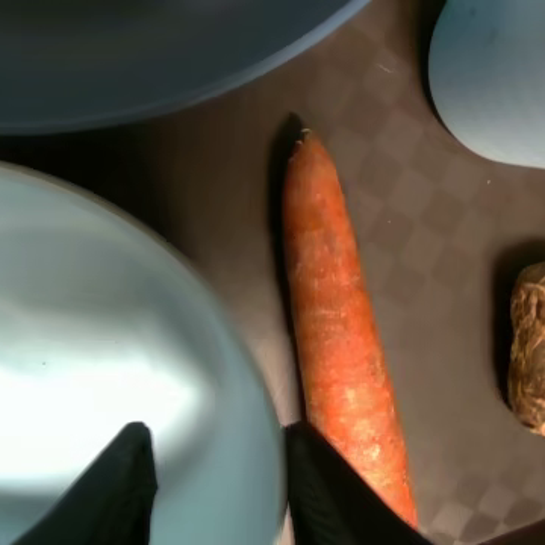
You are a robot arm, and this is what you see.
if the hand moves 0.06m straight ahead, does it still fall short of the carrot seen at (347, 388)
no
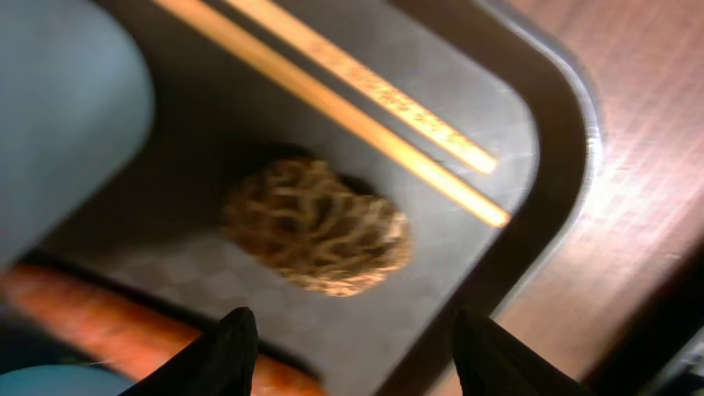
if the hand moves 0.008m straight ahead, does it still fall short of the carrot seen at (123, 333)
yes
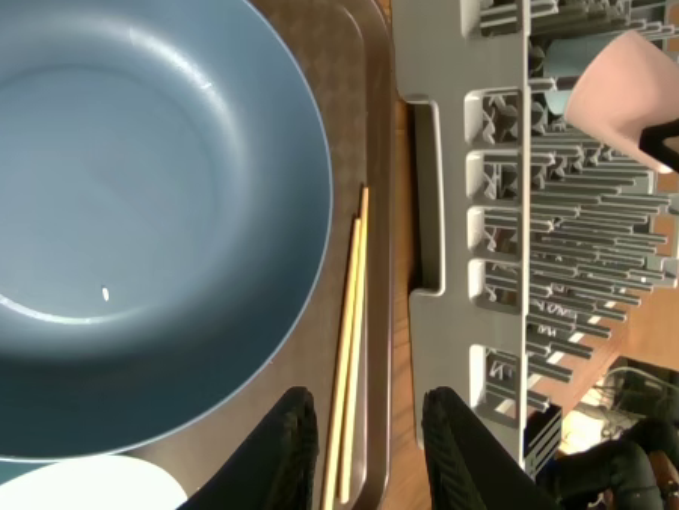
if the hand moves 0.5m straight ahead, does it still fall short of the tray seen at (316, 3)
no
